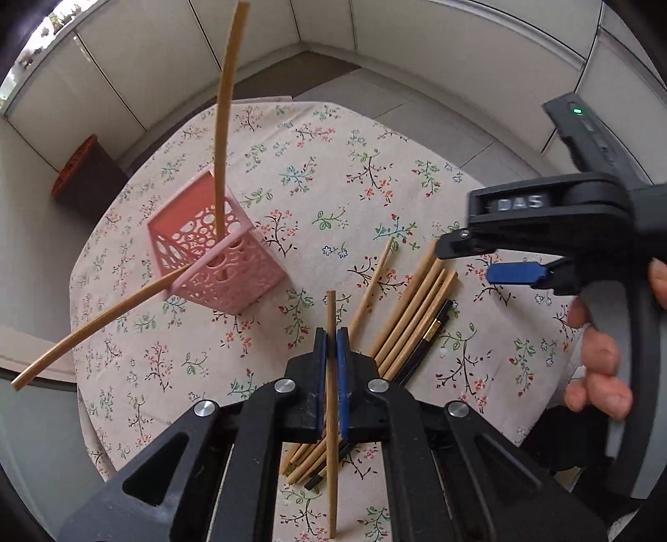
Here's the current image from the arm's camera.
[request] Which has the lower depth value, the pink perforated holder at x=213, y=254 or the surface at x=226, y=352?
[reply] the pink perforated holder at x=213, y=254
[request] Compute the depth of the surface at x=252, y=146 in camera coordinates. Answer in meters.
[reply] Approximately 0.314 meters.
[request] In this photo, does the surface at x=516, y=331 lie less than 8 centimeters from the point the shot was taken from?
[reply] no
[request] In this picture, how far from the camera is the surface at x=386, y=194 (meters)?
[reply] The surface at x=386, y=194 sits about 0.256 meters away.
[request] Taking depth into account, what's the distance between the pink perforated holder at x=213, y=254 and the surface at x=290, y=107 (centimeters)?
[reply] That's roughly 29.9 centimeters.
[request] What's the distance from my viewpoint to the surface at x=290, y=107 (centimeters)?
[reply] That's 32.4 centimeters.
